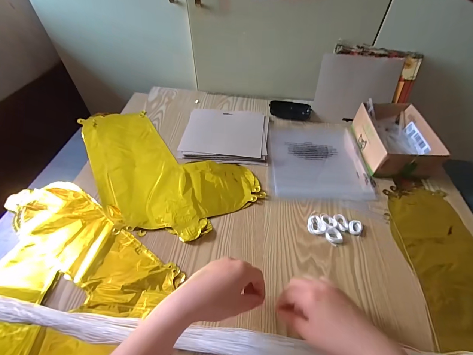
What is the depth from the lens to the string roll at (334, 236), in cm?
42.2
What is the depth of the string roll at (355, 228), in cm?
43.2
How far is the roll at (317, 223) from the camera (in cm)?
43.2
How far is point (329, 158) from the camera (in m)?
0.556
